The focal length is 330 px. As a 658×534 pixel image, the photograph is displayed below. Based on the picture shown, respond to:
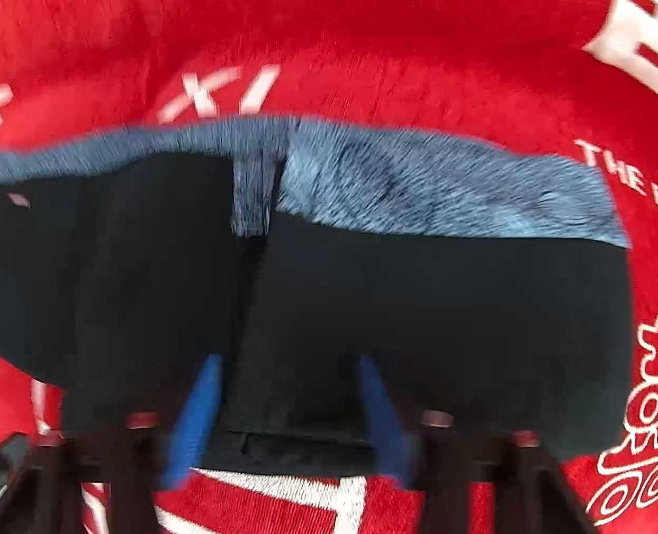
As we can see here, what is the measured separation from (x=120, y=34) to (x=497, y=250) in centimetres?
33.7

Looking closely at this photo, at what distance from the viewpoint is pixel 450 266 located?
12.8 cm

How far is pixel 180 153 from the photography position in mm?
168

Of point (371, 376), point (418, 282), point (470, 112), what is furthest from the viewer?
point (470, 112)

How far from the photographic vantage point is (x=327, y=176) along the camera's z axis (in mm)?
136

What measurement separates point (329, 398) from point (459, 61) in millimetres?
258

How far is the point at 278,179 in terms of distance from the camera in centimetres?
15.1

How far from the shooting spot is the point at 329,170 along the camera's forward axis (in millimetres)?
136

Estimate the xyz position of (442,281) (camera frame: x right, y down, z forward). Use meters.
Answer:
(0.046, 0.006, 0.127)

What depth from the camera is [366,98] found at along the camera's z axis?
0.689ft

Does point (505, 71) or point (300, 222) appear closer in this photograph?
point (300, 222)

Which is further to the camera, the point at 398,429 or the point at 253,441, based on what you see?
the point at 253,441

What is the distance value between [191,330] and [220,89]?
0.640ft

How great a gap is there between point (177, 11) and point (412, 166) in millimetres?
230

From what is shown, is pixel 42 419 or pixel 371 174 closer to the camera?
pixel 371 174

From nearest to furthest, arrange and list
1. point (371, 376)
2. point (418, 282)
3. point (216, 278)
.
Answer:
point (371, 376)
point (418, 282)
point (216, 278)

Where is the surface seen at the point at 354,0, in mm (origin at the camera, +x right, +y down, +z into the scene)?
(25, -190, 175)

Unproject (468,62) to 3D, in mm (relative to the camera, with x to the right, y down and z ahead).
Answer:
(118, -164, 208)

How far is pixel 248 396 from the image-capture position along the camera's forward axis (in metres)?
0.115

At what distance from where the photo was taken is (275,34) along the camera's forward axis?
8.47 inches

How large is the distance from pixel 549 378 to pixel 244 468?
0.138 m

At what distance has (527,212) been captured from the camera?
128 mm

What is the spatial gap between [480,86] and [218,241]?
0.226 m
